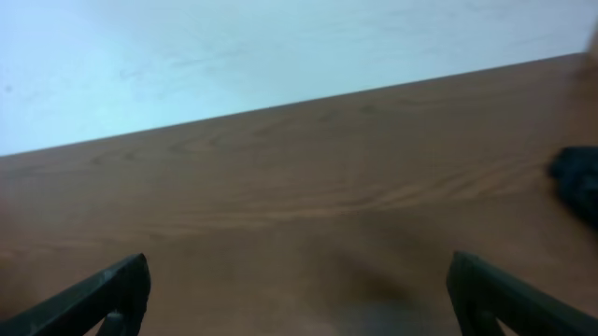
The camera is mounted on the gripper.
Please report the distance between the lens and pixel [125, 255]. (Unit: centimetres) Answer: 45.3 centimetres
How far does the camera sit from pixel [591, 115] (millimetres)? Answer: 487 millimetres
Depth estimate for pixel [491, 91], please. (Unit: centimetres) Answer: 59.3 centimetres
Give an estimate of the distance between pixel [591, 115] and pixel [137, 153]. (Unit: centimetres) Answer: 85.3 centimetres
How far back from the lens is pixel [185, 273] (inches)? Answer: 16.0 inches
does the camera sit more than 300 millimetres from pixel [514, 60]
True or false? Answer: true
